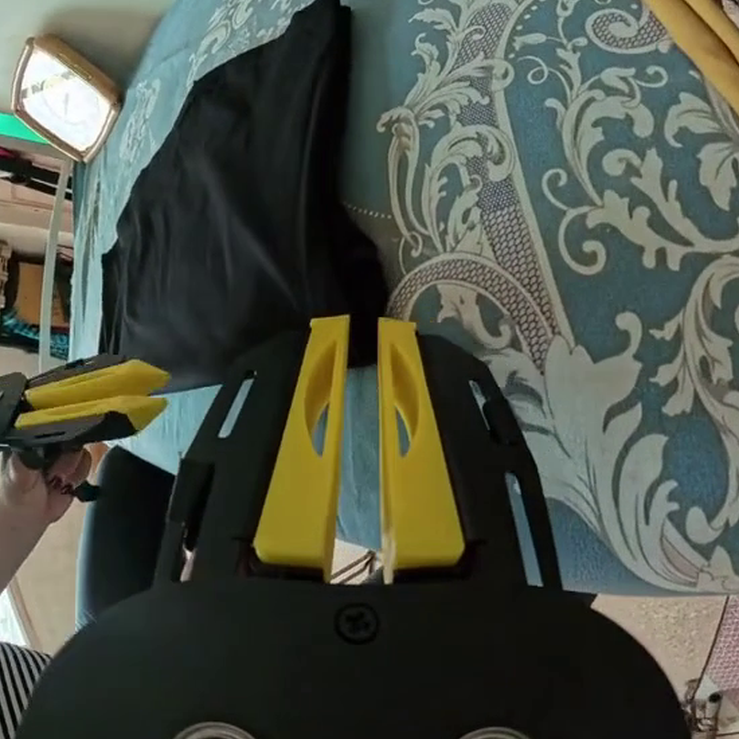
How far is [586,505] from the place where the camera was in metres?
0.151

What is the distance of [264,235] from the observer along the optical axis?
0.302 metres

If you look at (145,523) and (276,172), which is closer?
(276,172)

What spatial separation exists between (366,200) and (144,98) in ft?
2.877

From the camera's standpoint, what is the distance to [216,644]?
0.145 ft

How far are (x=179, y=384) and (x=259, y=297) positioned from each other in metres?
0.188

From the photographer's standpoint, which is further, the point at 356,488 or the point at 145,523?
the point at 145,523

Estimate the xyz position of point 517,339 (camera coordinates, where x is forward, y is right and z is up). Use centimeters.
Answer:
(17.5, 7.2, 1.4)

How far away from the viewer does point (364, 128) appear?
0.241 meters

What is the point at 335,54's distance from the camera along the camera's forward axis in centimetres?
24.2

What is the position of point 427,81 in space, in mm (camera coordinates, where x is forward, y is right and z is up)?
(205, 41, 191)

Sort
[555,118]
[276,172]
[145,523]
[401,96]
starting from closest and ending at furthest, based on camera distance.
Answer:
[555,118] → [401,96] → [276,172] → [145,523]

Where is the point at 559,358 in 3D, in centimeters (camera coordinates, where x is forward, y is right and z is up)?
(16.2, 8.8, 0.4)

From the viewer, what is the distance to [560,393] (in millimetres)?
161

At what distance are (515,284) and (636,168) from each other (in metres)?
0.084

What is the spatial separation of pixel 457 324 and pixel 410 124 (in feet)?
0.457

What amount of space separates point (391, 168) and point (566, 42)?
0.452 feet

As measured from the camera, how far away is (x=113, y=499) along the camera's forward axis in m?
0.574

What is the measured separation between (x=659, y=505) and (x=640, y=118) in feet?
0.585

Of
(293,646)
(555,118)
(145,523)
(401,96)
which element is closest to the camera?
(293,646)

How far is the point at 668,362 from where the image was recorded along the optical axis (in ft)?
0.428

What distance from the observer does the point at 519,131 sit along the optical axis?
0.170 metres

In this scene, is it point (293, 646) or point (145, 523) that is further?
point (145, 523)
